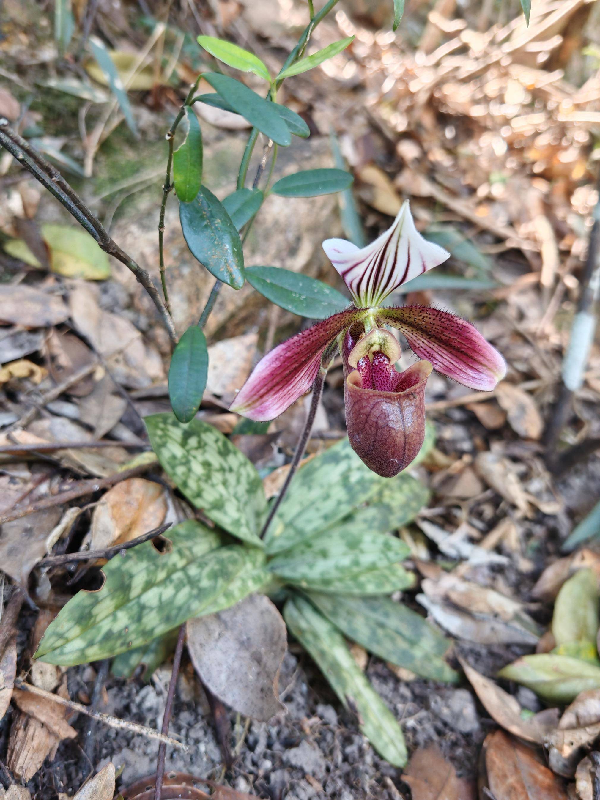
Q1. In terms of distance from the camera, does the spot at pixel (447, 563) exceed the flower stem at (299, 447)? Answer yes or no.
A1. Yes

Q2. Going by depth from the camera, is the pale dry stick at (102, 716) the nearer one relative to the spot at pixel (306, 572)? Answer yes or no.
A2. Yes

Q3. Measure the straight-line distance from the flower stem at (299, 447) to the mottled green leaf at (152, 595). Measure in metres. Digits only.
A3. 0.090

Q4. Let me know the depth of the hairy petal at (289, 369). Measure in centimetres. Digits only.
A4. 25.5

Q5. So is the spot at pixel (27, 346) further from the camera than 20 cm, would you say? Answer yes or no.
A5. Yes

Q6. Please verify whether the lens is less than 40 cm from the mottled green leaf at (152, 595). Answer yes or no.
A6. Yes

